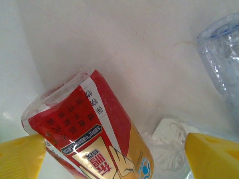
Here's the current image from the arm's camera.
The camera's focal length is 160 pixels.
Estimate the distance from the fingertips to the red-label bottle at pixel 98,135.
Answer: 10 mm.
